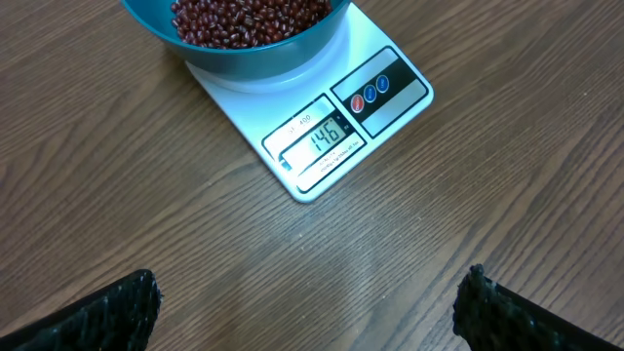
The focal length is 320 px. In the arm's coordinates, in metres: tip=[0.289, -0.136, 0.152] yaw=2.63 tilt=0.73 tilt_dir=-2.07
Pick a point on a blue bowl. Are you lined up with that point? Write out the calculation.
Blue bowl: at (265, 61)
Spot straight below the gripper: (314, 274)
Gap right in the picture ≈ -0.031 m
Gap up in the picture ≈ 0.131 m
Picture right, in the arm's axes = (cos(yaw), sin(yaw)) = (cos(2.63), sin(2.63)) = (-0.872, 0.490)
Picture up, in the arm's axes = (-sin(yaw), cos(yaw)) = (-0.490, -0.872)
Move = gap right × picture right + gap up × picture up = -0.031 × (-0.872, 0.490) + 0.131 × (-0.490, -0.872) = (-0.037, -0.129) m
New position = tip + move = (0.289, -0.136) + (-0.037, -0.129) = (0.252, -0.265) m
Length of the move = √((-0.037)² + (-0.129)²) = 0.134 m
Lined up (within 0.02 m)? 0.134 ≥ 0.02, so no
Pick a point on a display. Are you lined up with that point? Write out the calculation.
Display: at (324, 136)
Spot straight below the gripper: (314, 274)
Gap right in the picture ≈ 0.007 m
Gap up in the picture ≈ 0.108 m
Picture right, in the arm's axes = (cos(yaw), sin(yaw)) = (cos(2.63), sin(2.63)) = (-0.872, 0.490)
Picture up, in the arm's axes = (-sin(yaw), cos(yaw)) = (-0.490, -0.872)
Move = gap right × picture right + gap up × picture up = 0.007 × (-0.872, 0.490) + 0.108 × (-0.490, -0.872) = (-0.059, -0.091) m
New position = tip + move = (0.289, -0.136) + (-0.059, -0.091) = (0.230, -0.227) m
Length of the move = √((-0.059)² + (-0.091)²) = 0.108 m
Lined up (within 0.02 m)? 0.108 ≥ 0.02, so no
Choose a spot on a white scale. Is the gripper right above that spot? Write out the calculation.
White scale: at (315, 115)
Spot straight below the gripper: (314, 274)
Gap right in the picture ≈ 0.000 m
Gap up in the picture ≈ 0.125 m
Picture right, in the arm's axes = (cos(yaw), sin(yaw)) = (cos(2.63), sin(2.63)) = (-0.872, 0.490)
Picture up, in the arm's axes = (-sin(yaw), cos(yaw)) = (-0.490, -0.872)
Move = gap right × picture right + gap up × picture up = 0.000 × (-0.872, 0.490) + 0.125 × (-0.490, -0.872) = (-0.061, -0.109) m
New position = tip + move = (0.289, -0.136) + (-0.061, -0.109) = (0.228, -0.245) m
Length of the move = √((-0.061)² + (-0.109)²) = 0.125 m
Lined up (within 0.02 m)? 0.125 ≥ 0.02, so no
